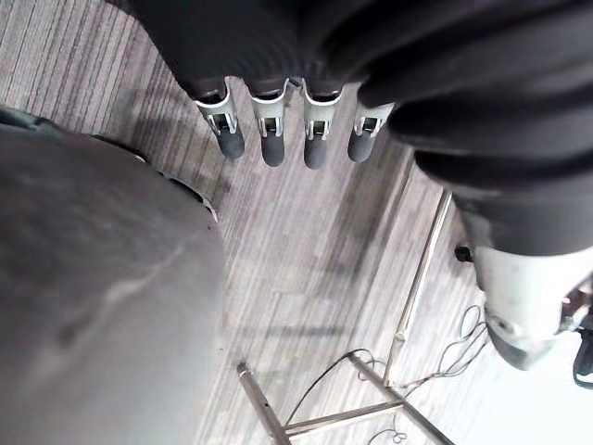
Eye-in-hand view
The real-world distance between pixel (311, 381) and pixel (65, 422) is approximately 35.9 inches.
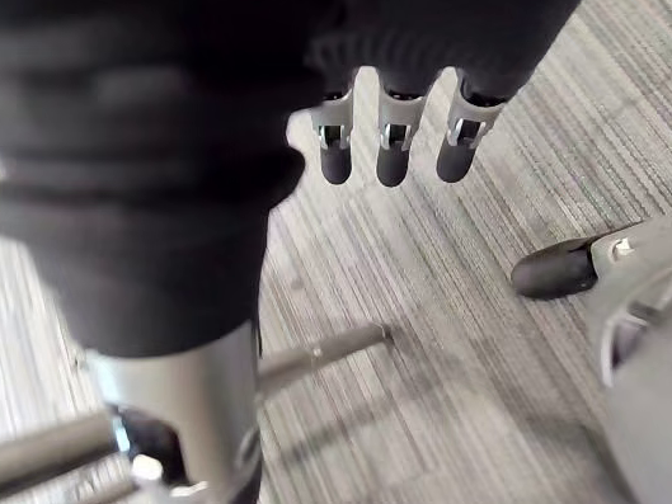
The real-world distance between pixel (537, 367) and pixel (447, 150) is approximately 19.2 inches.
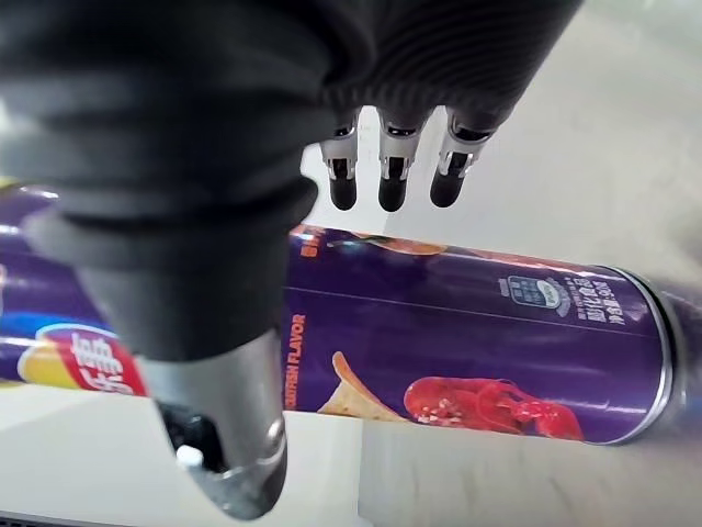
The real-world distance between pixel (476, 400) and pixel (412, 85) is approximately 4.0 inches.
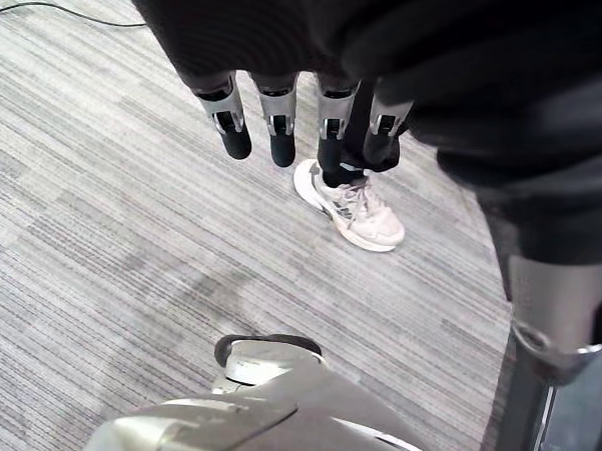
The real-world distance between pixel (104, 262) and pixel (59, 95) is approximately 16.2 inches.
